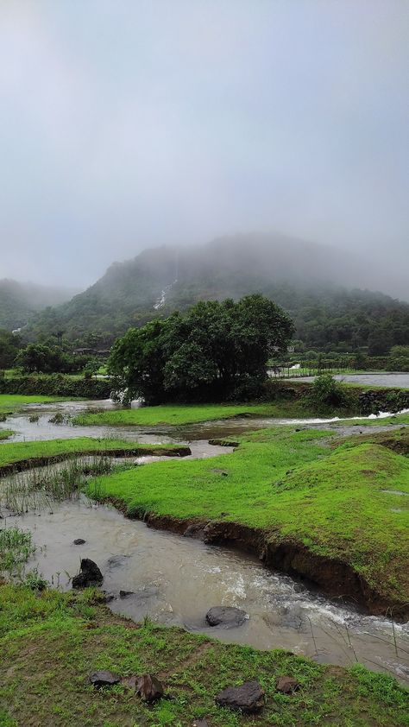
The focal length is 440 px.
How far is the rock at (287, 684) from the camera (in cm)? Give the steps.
Edges: (275, 686), (299, 686)
True size ≈ 27.8 cm
Size in pixels = 299 - 275 = 24 px
Distance from the camera = focal length * true size / size in pixels = 440 * 27.8 / 24 = 509.7 cm
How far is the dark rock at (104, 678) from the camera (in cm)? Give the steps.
Edges: (89, 681), (120, 677)
True size ≈ 36.4 cm
Size in pixels = sqrt((120 - 89)^2 + (681 - 677)^2) = 31 px
Distance from the camera = focal length * true size / size in pixels = 440 * 36.4 / 31 = 516.6 cm
